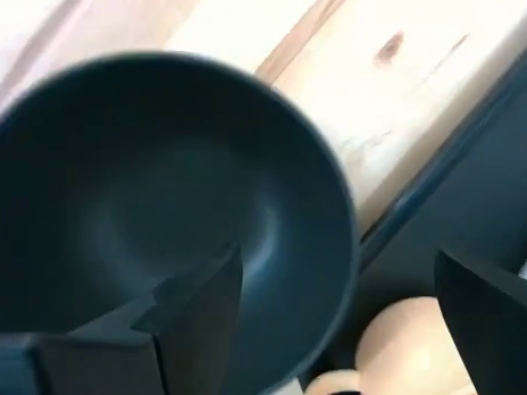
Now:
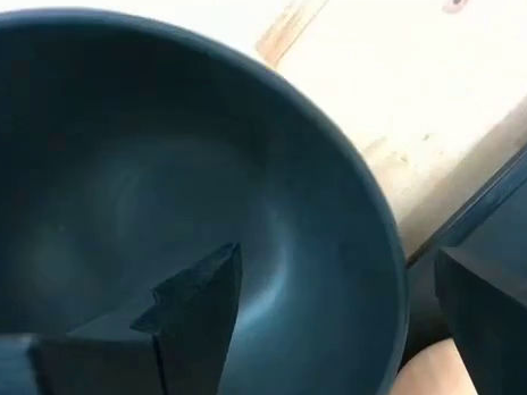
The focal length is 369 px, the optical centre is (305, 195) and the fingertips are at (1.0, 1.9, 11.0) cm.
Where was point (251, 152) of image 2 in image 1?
[245, 154]
